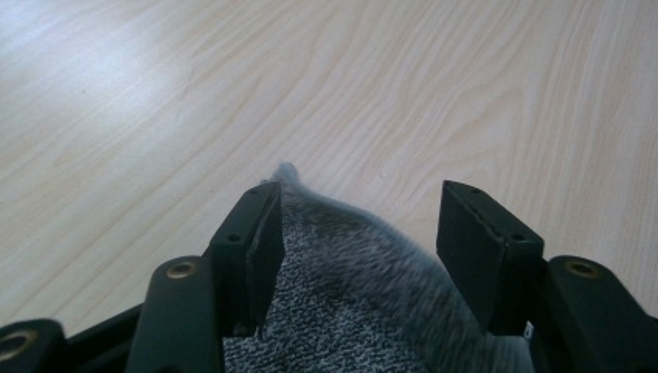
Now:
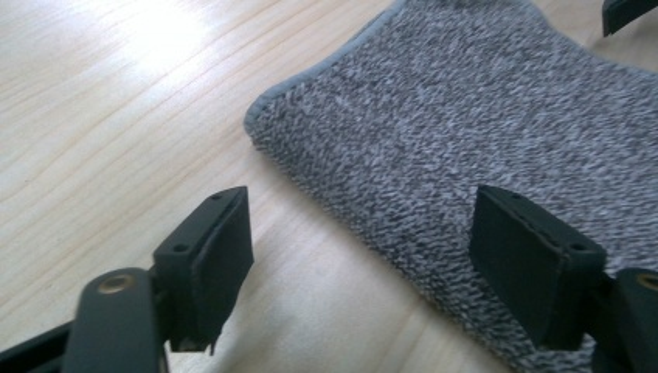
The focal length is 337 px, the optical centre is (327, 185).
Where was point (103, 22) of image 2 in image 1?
out of view
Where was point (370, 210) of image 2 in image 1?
moved
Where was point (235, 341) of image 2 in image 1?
out of view
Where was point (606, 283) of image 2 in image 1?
on the gripper
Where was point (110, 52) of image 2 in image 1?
out of view
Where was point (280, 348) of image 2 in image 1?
out of view
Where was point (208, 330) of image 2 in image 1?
on the gripper
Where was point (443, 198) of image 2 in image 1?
moved
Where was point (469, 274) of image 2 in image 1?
moved
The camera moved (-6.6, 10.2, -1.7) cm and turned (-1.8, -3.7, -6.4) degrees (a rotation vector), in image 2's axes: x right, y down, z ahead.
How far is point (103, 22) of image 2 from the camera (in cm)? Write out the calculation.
Match in image 1: out of view, so can't triangulate
Depth by eye ≈ 16.4 cm
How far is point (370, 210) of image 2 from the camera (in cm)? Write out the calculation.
Match in image 1: it moved, so can't triangulate
Depth by eye ≈ 11.3 cm
